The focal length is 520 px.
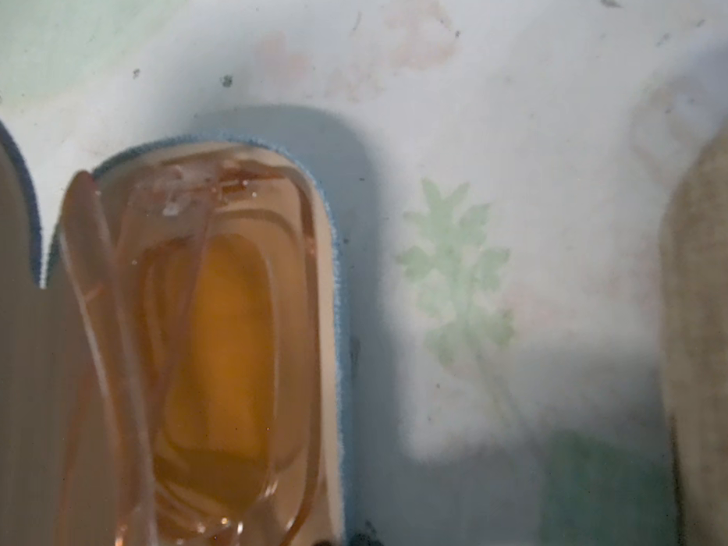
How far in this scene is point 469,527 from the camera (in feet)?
0.333

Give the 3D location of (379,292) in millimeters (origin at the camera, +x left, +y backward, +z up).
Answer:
(-3, -114, -4)

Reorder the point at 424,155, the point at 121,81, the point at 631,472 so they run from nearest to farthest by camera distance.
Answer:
the point at 631,472 → the point at 424,155 → the point at 121,81

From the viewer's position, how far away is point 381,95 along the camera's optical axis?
0.121 metres

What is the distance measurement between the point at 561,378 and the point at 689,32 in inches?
2.63

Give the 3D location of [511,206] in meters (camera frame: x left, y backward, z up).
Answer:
(-0.030, -0.108, 0.013)

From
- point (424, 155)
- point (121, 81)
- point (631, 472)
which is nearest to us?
point (631, 472)

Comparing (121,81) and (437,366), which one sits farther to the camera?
(121,81)

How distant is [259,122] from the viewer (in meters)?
0.130

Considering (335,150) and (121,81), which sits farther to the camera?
(121,81)

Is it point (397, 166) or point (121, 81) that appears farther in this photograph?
point (121, 81)

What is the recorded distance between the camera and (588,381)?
0.325ft

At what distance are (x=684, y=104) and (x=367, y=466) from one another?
0.295 feet

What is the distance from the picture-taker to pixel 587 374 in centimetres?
9.9

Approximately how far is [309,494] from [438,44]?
93 mm

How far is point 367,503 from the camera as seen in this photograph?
0.355 feet

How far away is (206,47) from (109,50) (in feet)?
0.112

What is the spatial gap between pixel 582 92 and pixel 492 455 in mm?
69

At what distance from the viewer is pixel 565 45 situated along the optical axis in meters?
0.110

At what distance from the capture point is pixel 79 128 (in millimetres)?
148

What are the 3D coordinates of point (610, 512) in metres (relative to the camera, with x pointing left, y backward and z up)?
(-0.043, -0.095, -0.039)

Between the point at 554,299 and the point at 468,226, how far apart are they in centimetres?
2.1

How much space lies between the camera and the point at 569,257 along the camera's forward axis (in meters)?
0.103
